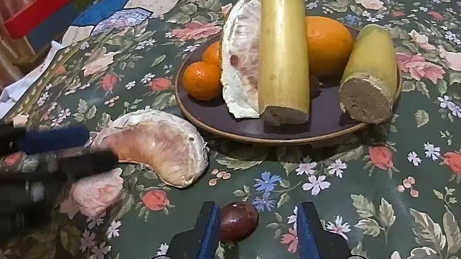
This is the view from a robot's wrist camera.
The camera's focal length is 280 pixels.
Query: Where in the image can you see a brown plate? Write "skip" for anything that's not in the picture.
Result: column 287, row 140
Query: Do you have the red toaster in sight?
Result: No.
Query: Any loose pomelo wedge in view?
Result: Yes.
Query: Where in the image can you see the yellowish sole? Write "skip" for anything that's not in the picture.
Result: skip
